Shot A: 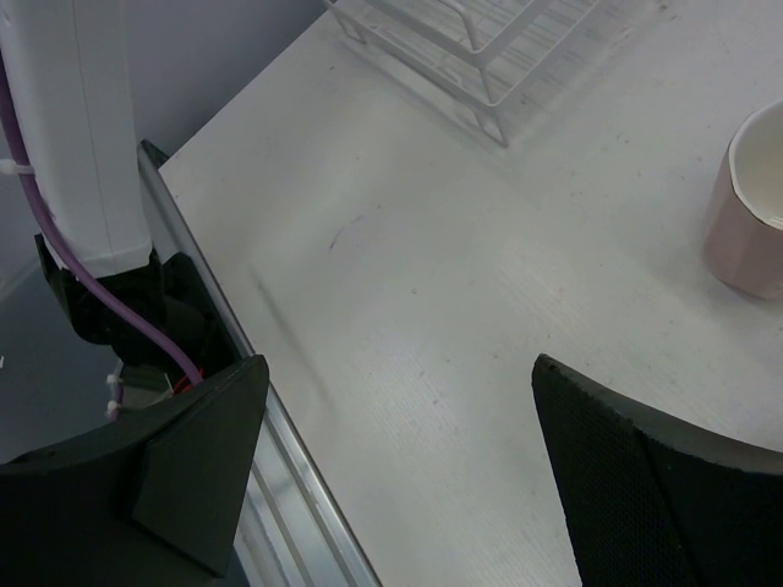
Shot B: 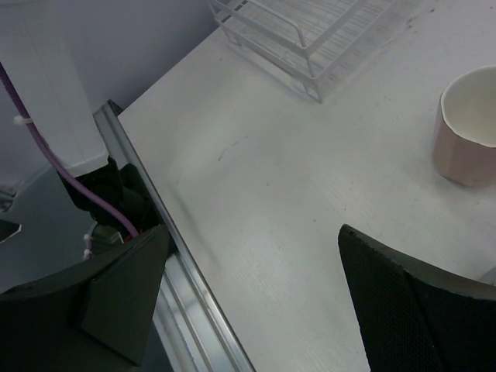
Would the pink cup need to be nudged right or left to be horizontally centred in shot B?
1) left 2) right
1

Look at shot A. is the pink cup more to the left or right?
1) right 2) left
1

